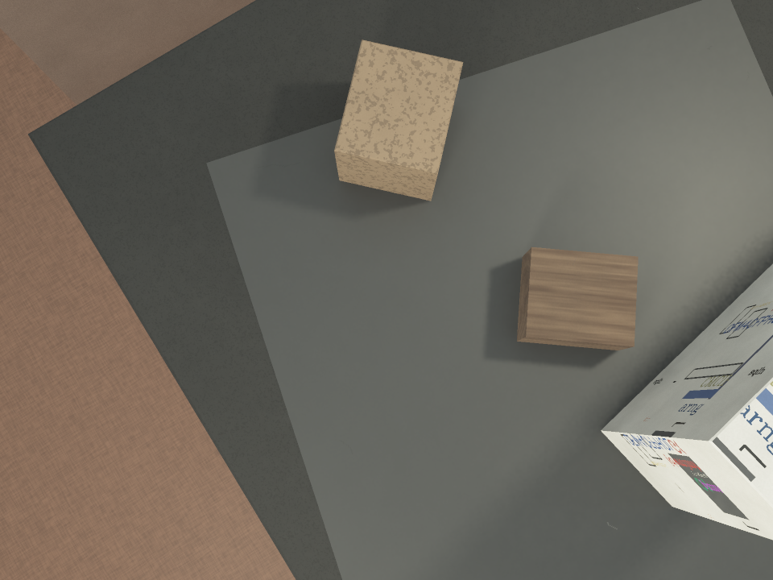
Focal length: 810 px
Q1. Work out how far the block located at (x=577, y=299) is from the camera's viewpoint. A rough figure will do. Tell me briefly.
A1. It's roughly 18 in from the lens.

Q2. Work out how far the box located at (x=396, y=119) is from the camera's viewpoint. A rough figure will do. Tell me briefly.
A2. It's roughly 18 in from the lens.

Q3. Work out how far the spot at pixel (x=346, y=72) is from the camera's viewpoint. A rough figure will do. Tell me briefly.
A3. It's roughly 20 in from the lens.

Q4. Work out how far the spot at pixel (x=719, y=564) is from the camera's viewpoint. A rough figure will do. Tell me briefly.
A4. It's roughly 19 in from the lens.

Q5. Work out how far the spot at pixel (x=382, y=96) is from the camera's viewpoint. A rough figure will do. Tell me briefly.
A5. It's roughly 18 in from the lens.

Q6. Work out how far the spot at pixel (x=600, y=346) is from the camera's viewpoint. A rough figure will do. Tell me briefly.
A6. It's roughly 19 in from the lens.

Q7. What depth does the camera see the spot at pixel (x=365, y=88) at? A rough figure will do. Tell me briefly.
A7. Depth: 18 in.

Q8. Guess how far the spot at pixel (x=35, y=440) is from the lens. A rough figure will do. Tell me briefly.
A8. Approximately 55 in.

